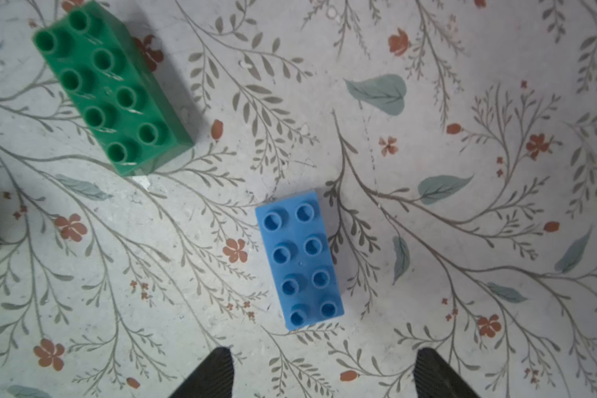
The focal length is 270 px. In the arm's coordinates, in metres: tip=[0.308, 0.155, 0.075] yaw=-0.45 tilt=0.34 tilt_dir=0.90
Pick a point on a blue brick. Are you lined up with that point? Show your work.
Blue brick: at (299, 260)
Going straight down, the gripper lands at: (318, 306)
Gap right in the image ~ -0.009 m
Gap up in the image ~ 0.023 m
Image right, in the arm's axes = (cos(yaw), sin(yaw)) = (cos(-0.45), sin(-0.45)) = (0.900, -0.435)
Image up, in the arm's axes = (-sin(yaw), cos(yaw)) = (0.435, 0.900)
Move = gap right * image right + gap up * image up = -0.009 * (0.900, -0.435) + 0.023 * (0.435, 0.900) = (0.002, 0.025) m
Target = tip + move = (0.308, 0.155) + (0.002, 0.025) = (0.310, 0.180) m
Distance to move = sqrt(0.002**2 + 0.025**2) = 0.025 m
Lined up (within 0.02 m)? 0.025 >= 0.02, so no
